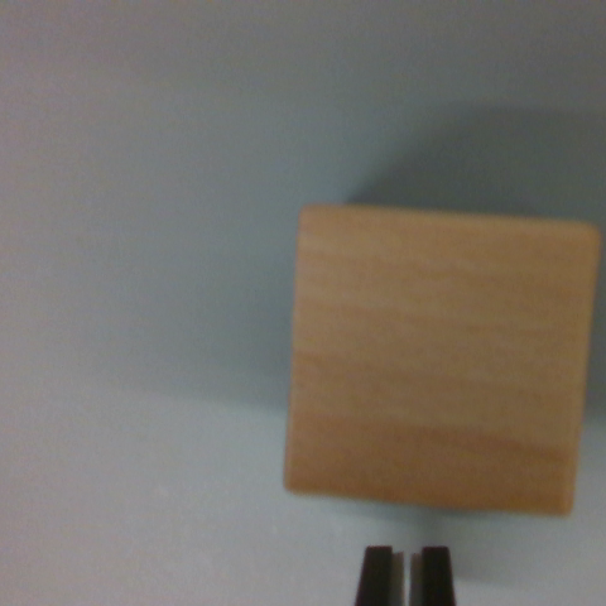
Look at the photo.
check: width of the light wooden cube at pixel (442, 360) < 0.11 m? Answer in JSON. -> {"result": true}
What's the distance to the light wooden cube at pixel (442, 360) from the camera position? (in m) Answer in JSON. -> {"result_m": 0.114}
